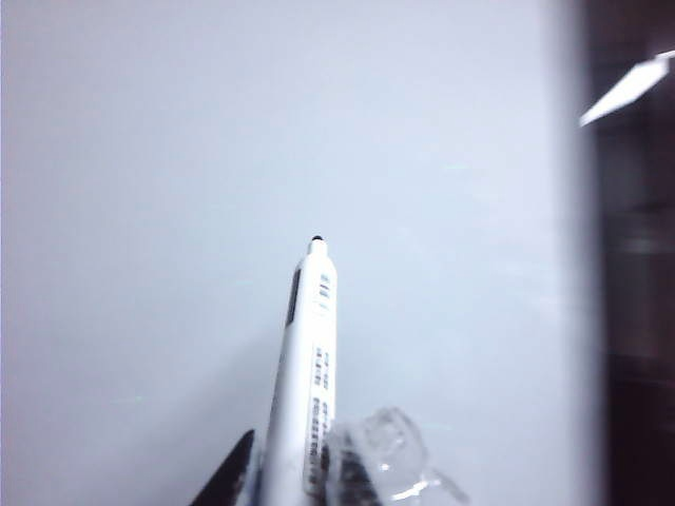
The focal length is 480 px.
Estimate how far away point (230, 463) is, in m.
0.08
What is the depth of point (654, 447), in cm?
23.7
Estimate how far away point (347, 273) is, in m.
0.30
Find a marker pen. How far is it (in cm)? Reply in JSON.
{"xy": [303, 405], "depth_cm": 10.5}
